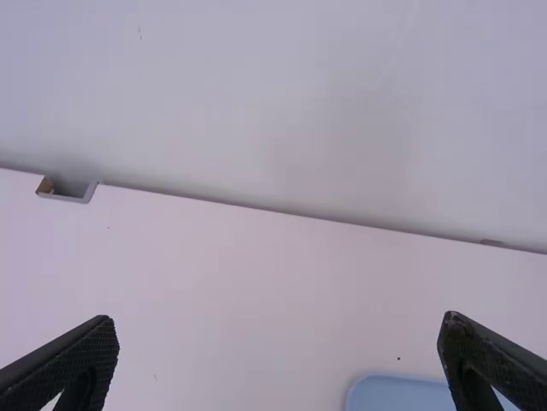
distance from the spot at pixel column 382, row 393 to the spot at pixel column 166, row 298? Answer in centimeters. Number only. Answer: 24.1
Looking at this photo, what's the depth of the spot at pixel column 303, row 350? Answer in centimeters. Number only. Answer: 34.9
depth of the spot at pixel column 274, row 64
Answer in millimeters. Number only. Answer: 287
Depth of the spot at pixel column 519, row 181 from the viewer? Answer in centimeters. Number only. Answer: 37.5
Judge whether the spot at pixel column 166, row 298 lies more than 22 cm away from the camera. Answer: yes
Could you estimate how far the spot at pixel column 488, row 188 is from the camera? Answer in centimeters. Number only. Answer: 38.9
